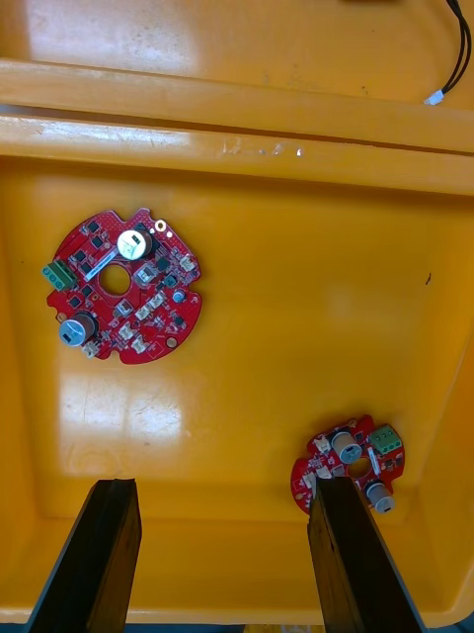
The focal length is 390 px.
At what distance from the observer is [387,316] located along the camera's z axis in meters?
0.251

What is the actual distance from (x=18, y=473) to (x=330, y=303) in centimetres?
24.8

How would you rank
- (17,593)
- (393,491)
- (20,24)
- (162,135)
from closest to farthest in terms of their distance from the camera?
(162,135), (20,24), (17,593), (393,491)

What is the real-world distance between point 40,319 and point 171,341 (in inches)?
3.38

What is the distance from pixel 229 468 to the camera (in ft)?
0.961

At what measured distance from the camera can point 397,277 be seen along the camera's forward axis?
242mm

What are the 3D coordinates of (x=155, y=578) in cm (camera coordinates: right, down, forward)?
(-5.1, 19.3, 27.4)

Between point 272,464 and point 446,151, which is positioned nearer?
point 446,151

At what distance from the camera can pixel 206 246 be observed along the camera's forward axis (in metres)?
0.231

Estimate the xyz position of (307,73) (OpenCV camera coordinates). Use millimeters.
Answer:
(42, -121, 200)

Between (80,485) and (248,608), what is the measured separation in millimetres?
149

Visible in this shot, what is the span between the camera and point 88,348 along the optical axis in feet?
0.774

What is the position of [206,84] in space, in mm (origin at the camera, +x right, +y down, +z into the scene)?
(-8, -83, 144)

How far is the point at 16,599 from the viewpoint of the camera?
25.7 cm

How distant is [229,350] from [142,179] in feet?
0.388

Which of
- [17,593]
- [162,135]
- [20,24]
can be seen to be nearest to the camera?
[162,135]

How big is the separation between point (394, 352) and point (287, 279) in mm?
92

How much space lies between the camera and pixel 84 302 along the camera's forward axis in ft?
0.766

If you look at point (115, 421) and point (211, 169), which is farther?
point (115, 421)

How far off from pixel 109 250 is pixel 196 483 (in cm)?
18.9

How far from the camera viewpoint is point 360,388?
0.888 ft

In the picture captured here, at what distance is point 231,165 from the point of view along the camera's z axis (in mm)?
155

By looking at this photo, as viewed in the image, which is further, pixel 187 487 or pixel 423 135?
pixel 187 487
